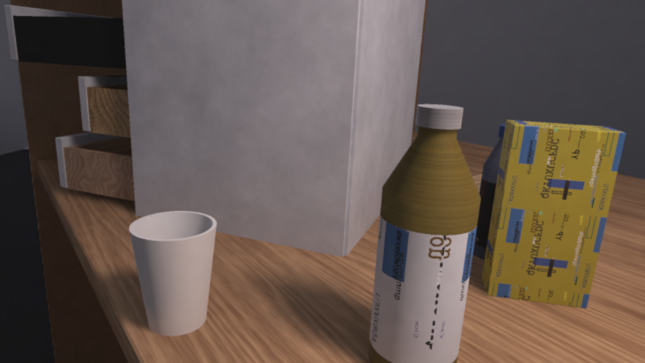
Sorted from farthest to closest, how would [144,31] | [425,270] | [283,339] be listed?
[144,31], [283,339], [425,270]

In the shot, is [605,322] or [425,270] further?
[605,322]

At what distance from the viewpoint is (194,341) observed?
1.192 feet

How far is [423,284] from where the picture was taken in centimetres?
30.3

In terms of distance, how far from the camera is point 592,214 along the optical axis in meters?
0.420

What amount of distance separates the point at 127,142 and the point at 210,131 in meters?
0.305

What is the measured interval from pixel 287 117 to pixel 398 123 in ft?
0.866

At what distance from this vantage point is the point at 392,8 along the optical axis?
0.581 metres

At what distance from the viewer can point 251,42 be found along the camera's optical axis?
509mm

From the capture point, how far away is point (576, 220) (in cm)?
42.4

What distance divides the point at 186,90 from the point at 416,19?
15.95 inches

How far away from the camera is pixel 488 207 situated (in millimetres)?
528

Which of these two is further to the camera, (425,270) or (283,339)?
(283,339)

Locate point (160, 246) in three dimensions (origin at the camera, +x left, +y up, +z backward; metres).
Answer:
(0.121, -0.048, -0.338)

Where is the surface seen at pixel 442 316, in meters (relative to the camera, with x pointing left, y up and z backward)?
(-0.082, -0.092, -0.311)

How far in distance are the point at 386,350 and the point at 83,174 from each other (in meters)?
0.546

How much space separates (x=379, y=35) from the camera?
53.6 centimetres
